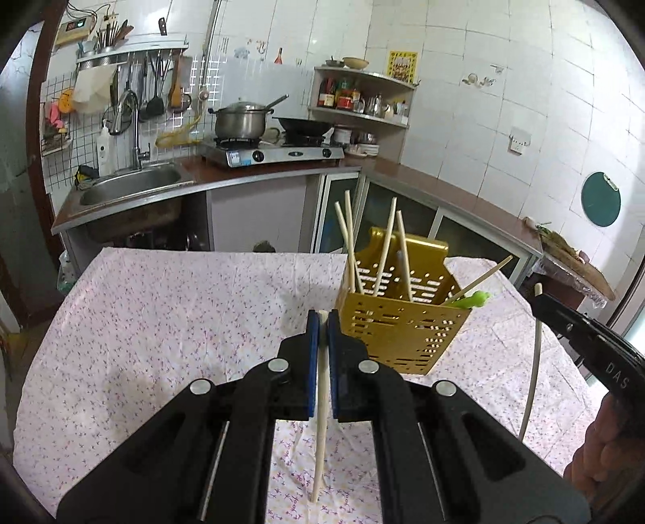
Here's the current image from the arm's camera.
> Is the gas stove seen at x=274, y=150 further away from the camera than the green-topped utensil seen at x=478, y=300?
Yep.
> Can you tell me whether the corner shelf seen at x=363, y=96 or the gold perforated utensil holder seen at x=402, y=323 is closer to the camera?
The closer one is the gold perforated utensil holder.
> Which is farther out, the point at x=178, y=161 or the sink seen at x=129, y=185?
The point at x=178, y=161 is the more distant one.
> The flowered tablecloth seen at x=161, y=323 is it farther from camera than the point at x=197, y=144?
Nope.
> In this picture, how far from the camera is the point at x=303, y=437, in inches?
Maybe 8.6 in.
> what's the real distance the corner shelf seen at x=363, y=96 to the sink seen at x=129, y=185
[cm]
Roughly 166.9 cm in a straight line.
